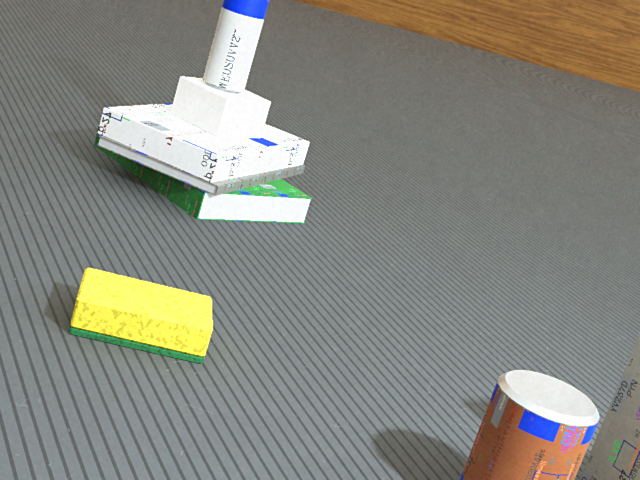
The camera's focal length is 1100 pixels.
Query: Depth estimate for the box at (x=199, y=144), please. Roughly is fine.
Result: ~1.3 m.
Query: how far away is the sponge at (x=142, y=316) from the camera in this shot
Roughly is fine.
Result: ~0.9 m.
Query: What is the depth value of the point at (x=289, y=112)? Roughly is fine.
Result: ~2.0 m.
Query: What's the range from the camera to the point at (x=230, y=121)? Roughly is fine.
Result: ~1.3 m.
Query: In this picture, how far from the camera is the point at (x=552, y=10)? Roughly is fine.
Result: ~4.5 m.
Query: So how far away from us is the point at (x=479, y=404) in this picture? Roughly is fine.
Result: ~1.0 m.
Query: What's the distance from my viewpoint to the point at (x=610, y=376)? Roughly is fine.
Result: ~1.2 m.
